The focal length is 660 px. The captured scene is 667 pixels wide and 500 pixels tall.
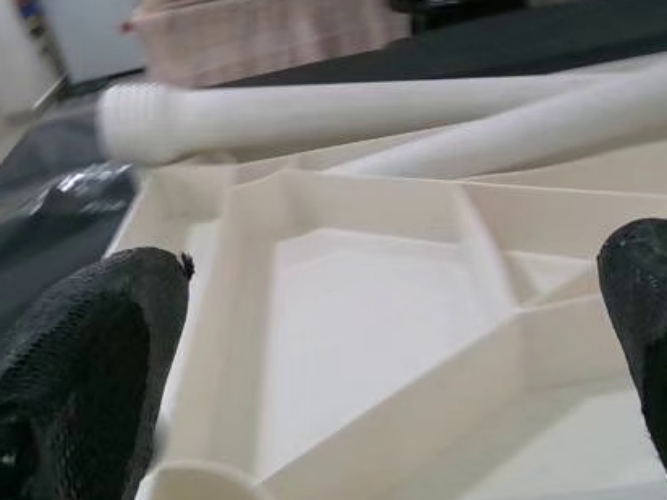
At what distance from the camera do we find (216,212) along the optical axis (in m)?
0.354

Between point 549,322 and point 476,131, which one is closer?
point 549,322

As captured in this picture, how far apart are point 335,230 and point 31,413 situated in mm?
262

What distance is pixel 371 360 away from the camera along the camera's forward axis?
239 millimetres

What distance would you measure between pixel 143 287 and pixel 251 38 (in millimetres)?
1257

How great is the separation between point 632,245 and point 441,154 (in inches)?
8.94

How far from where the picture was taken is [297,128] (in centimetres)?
35.1

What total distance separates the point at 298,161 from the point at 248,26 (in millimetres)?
997

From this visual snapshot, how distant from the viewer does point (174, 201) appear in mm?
359

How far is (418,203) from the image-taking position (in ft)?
0.995

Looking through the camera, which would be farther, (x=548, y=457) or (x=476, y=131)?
(x=476, y=131)

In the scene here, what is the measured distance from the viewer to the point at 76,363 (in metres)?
0.071

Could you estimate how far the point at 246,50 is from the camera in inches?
50.18

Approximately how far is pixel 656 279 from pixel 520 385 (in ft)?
0.448

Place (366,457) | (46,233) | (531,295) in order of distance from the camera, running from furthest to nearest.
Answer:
(46,233), (531,295), (366,457)

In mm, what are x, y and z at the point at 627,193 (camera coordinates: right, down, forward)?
(129, -25, 287)

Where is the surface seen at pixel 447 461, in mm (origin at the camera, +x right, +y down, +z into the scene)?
(34, 62, 200)

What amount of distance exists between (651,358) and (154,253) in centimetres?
6.9

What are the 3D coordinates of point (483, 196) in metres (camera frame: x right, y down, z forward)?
(0.067, -0.024, 0.290)

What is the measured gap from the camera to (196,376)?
0.239 metres

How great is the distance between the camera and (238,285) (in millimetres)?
294

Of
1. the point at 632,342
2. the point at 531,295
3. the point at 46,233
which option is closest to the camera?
the point at 632,342

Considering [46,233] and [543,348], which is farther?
[46,233]
